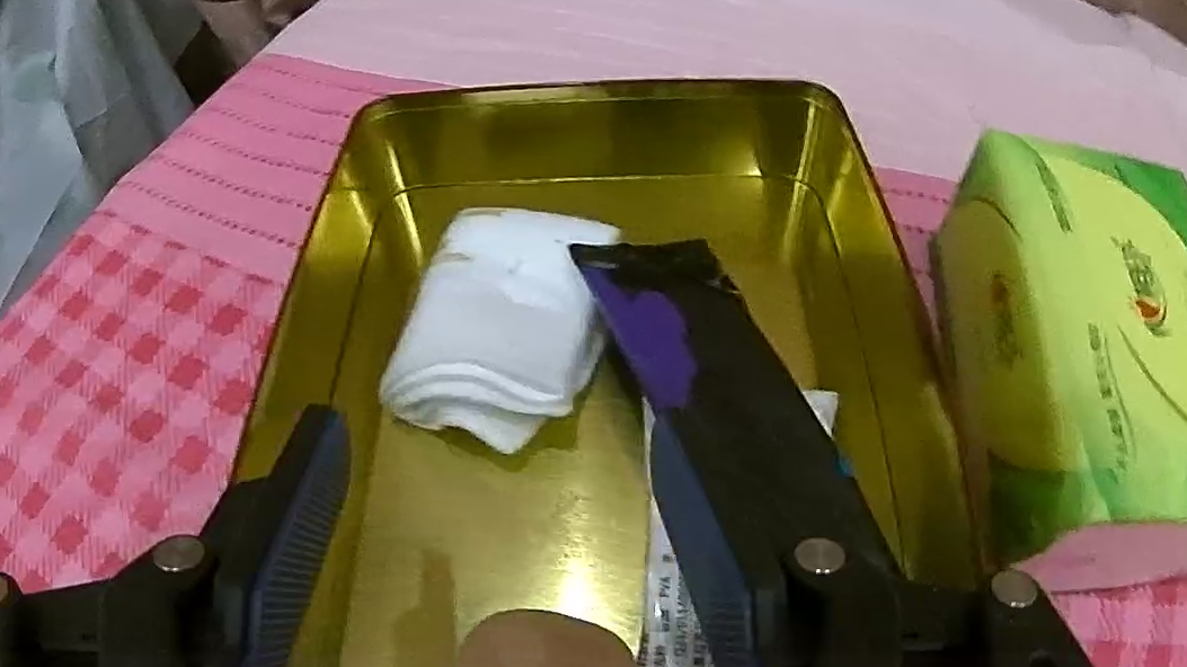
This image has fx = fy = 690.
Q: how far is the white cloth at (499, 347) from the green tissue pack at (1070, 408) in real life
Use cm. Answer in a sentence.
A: Measured point to point, the green tissue pack at (1070, 408) and the white cloth at (499, 347) are 15.4 centimetres apart.
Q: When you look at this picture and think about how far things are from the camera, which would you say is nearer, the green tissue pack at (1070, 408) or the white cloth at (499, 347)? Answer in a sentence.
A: Between the green tissue pack at (1070, 408) and the white cloth at (499, 347), the one more in the foreground is the green tissue pack.
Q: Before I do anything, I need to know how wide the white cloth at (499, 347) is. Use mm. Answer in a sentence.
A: The white cloth at (499, 347) measures 59 millimetres across.
